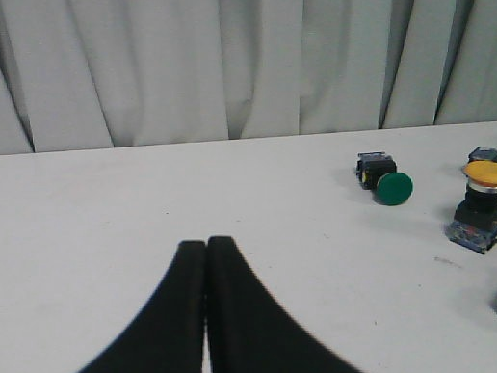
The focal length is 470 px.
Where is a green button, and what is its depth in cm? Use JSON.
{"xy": [386, 182], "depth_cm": 52.2}
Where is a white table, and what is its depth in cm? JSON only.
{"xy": [53, 234], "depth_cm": 52.8}
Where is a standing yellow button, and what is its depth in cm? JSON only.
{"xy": [483, 205], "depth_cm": 44.6}
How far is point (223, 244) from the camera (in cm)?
11.6
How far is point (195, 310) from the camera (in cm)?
8.6
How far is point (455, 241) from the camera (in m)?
0.498
